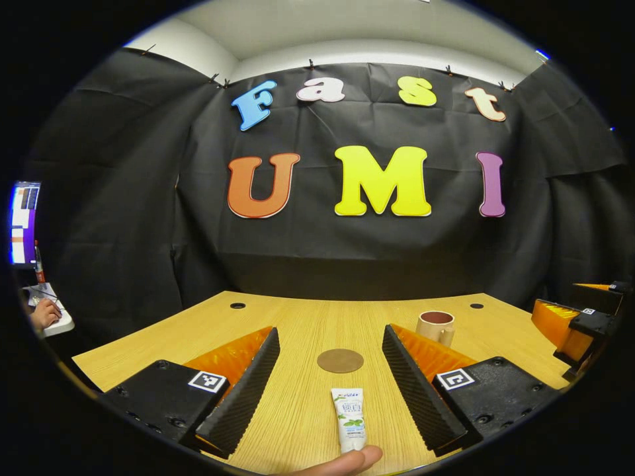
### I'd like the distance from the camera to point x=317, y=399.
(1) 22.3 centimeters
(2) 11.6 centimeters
(1)

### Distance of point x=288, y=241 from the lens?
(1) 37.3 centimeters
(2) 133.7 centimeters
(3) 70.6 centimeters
(3)

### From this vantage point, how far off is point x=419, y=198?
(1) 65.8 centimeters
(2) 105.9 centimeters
(1)

